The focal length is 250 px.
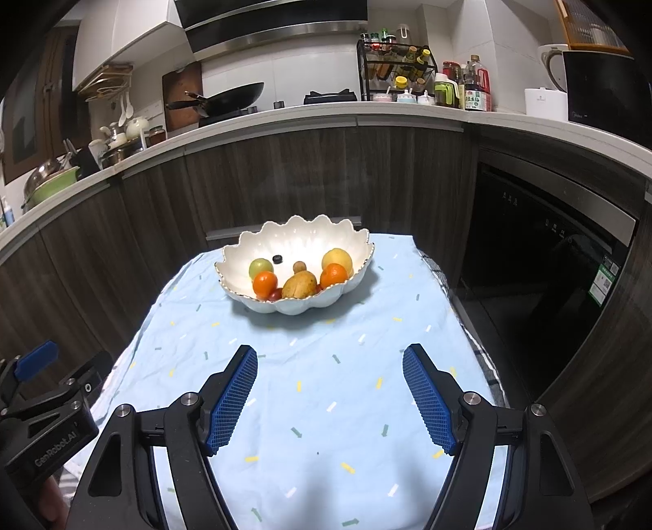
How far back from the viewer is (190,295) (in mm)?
451

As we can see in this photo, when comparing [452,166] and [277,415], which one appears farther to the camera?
[452,166]

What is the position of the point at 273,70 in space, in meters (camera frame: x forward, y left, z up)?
(0.919, 0.288, 1.071)

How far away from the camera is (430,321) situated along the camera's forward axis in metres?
0.344

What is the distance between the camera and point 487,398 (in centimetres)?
22.6

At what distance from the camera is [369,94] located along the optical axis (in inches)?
33.13

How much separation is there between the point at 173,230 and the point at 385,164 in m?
0.824

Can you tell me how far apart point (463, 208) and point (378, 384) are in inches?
29.56

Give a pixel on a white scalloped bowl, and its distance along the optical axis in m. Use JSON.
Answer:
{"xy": [244, 253], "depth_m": 0.494}

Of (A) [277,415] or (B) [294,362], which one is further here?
(B) [294,362]

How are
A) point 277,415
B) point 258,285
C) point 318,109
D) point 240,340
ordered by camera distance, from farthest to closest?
1. point 318,109
2. point 258,285
3. point 240,340
4. point 277,415

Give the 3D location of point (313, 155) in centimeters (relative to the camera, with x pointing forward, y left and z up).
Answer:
(70.7, 5.1, 39.0)

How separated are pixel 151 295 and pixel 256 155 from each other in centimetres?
81.8

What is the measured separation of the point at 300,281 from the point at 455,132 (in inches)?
27.62

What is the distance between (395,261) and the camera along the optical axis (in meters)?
0.486

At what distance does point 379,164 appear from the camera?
0.720 m

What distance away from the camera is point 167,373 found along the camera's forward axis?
29.6 centimetres

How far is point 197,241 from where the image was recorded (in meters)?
0.881
